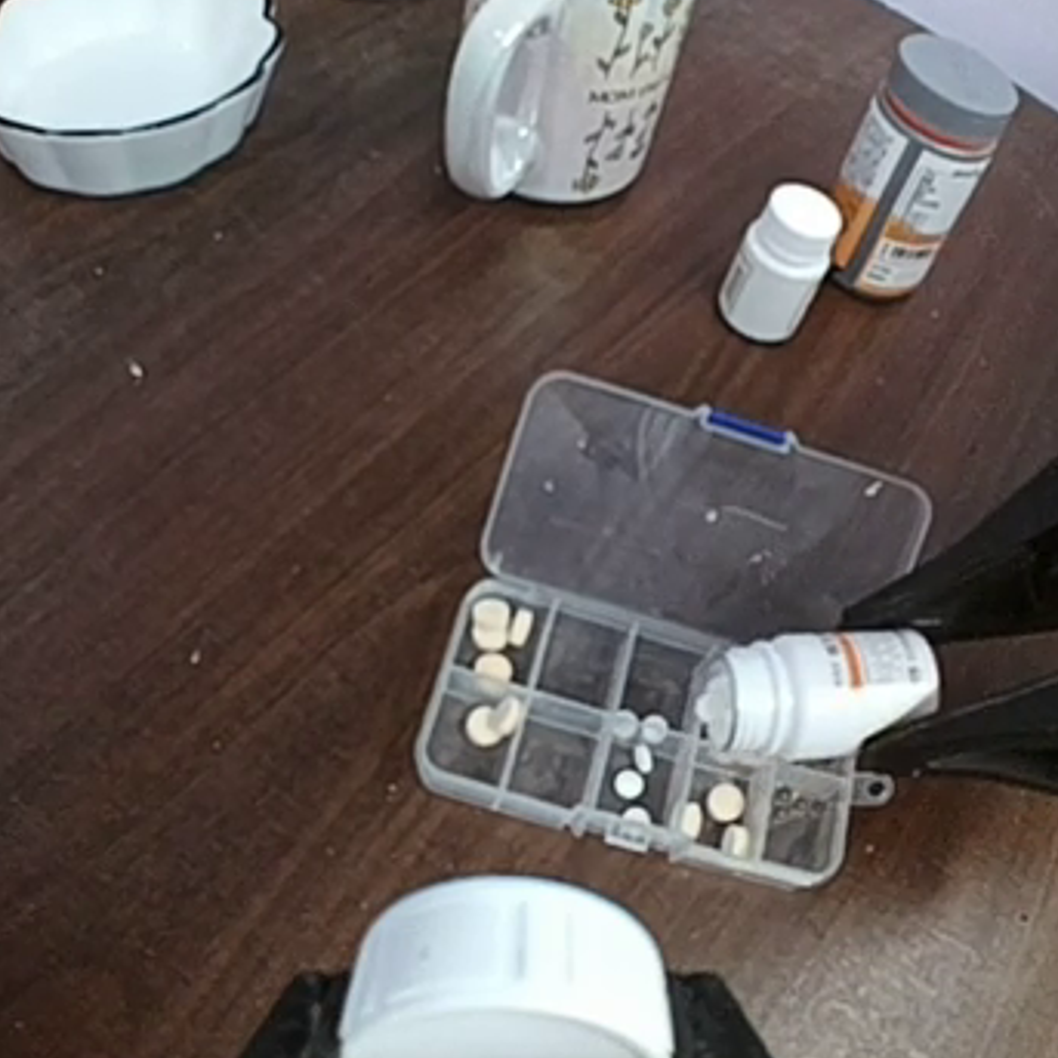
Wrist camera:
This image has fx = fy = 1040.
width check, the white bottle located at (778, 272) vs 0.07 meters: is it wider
No.
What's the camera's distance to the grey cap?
Approx. 0.343 meters.
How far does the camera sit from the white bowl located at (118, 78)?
Approx. 0.427 meters.
